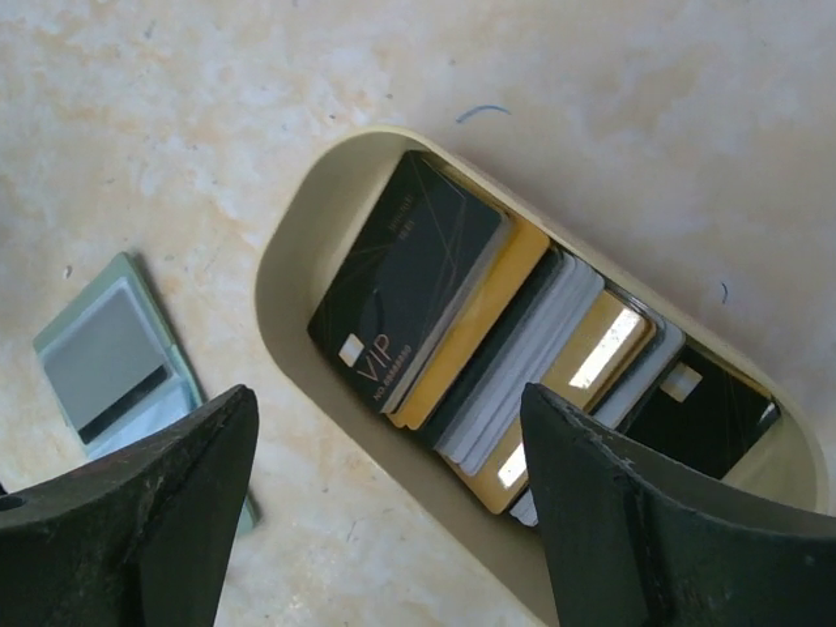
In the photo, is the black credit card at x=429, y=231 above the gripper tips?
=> Yes.
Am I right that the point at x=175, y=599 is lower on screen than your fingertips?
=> Yes.
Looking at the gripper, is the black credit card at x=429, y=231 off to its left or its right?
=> Right.
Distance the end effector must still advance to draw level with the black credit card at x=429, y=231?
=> 6.4 cm.
